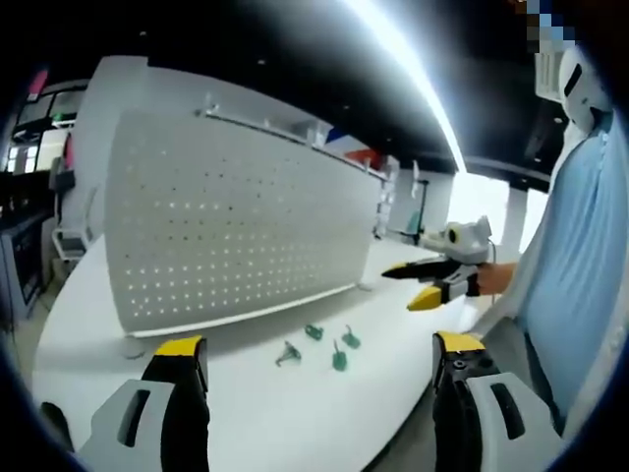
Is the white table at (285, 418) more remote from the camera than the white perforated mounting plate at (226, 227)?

No.

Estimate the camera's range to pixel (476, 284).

0.26m.

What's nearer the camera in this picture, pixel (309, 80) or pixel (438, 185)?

Pixel (309, 80).

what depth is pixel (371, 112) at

2.92m.

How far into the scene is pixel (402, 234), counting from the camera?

2.20m.

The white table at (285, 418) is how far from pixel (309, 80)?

3.13m.

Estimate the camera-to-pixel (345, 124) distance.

3.50m.

